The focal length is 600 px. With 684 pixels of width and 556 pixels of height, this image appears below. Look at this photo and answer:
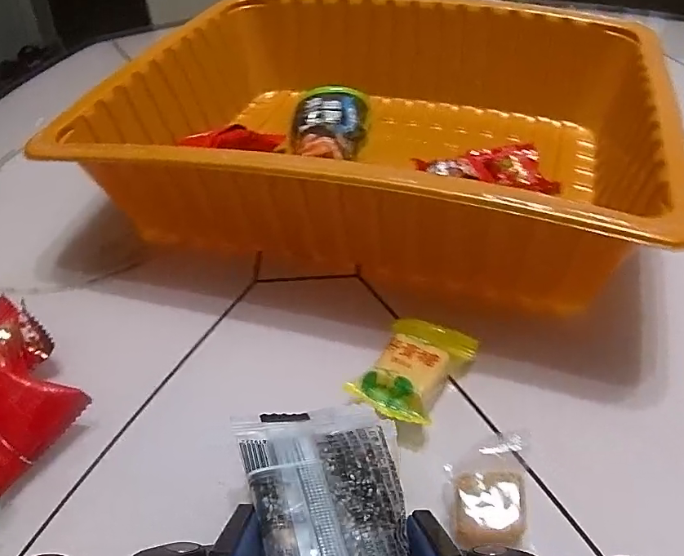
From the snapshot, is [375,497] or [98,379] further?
[98,379]

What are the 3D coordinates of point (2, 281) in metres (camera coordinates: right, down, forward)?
(-0.181, -0.004, 0.292)

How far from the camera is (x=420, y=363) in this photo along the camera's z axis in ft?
0.688

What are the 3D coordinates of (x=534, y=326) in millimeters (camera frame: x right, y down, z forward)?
(77, 18, 237)

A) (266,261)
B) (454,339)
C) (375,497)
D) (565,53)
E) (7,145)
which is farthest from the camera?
(7,145)

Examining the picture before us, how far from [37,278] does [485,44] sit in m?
0.285

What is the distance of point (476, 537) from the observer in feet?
0.537

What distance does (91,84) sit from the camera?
48.0cm

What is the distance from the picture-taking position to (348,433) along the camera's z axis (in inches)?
5.94

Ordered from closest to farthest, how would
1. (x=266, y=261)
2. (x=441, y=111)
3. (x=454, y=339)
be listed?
(x=454, y=339) < (x=266, y=261) < (x=441, y=111)

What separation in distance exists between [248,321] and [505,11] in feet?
0.782

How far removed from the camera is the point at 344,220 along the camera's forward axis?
0.239 m

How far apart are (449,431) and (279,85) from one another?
11.20 inches

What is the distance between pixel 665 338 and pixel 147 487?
0.211 meters

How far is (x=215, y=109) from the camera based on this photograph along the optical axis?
36.5 centimetres

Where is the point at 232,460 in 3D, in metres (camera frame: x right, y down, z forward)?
(-0.038, 0.063, 0.203)

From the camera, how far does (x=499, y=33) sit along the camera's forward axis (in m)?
0.339

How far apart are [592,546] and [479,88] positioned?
0.914ft

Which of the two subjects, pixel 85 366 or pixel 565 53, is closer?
pixel 85 366

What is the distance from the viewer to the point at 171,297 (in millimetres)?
267

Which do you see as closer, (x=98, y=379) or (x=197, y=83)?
(x=98, y=379)

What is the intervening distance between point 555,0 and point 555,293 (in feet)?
4.028

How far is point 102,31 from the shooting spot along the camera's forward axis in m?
2.839
